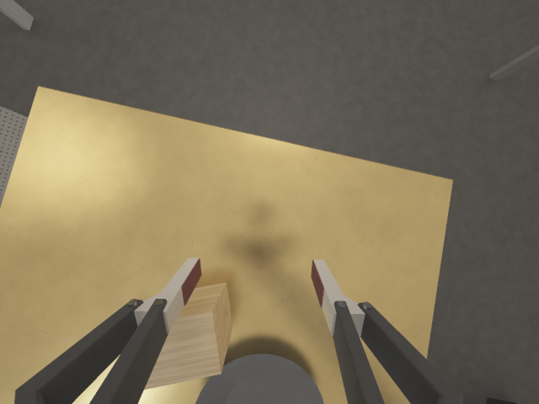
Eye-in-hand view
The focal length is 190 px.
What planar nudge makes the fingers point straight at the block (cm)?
Left by 5.7 centimeters, down by 7.3 centimeters

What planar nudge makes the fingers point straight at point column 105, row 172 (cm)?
Left by 20.7 centimeters, up by 6.6 centimeters

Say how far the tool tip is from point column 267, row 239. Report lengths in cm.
About 9.5 centimeters

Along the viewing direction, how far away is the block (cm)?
About 17.3 centimeters

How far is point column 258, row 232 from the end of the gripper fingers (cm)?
About 9.5 centimeters

